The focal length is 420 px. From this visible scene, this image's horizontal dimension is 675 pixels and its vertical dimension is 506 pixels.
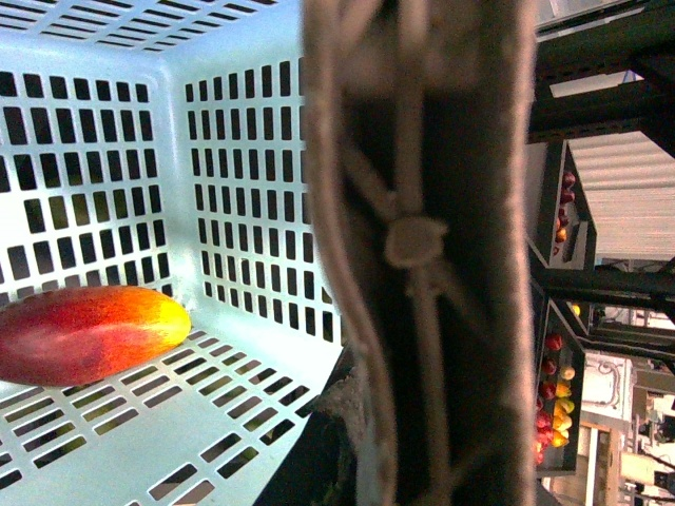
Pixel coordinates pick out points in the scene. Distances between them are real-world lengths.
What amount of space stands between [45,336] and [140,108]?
0.163 meters

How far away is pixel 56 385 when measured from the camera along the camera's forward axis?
229mm

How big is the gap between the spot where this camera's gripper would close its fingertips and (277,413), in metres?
0.190

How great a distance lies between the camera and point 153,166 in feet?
1.007

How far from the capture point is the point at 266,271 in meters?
0.305

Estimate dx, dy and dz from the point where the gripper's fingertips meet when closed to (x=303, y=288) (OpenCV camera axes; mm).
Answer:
(-32, -1, 188)

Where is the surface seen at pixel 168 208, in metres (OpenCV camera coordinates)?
(-0.129, -0.039, 0.322)

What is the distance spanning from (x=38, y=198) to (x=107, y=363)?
109 millimetres

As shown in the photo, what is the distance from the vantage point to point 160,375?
0.289 m

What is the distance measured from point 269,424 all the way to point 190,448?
0.047 meters

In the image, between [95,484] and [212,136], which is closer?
[95,484]

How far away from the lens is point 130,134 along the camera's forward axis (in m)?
0.288

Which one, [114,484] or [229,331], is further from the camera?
[229,331]

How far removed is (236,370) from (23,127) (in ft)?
0.658

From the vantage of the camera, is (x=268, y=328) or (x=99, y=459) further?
(x=268, y=328)

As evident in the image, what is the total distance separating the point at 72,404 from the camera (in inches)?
10.19

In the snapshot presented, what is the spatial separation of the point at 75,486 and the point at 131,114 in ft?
0.746

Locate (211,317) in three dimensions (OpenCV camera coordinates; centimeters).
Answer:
(-10.4, 4.9, 34.7)

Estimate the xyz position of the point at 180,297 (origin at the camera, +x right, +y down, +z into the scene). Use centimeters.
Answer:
(-12.9, 3.2, 34.6)

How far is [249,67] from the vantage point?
0.259m

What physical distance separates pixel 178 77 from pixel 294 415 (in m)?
0.242

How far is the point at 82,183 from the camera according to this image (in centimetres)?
26.9

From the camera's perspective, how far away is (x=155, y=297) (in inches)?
10.36

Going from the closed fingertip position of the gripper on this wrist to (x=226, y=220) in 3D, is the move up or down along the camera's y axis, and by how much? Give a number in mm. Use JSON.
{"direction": "up", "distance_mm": 49}
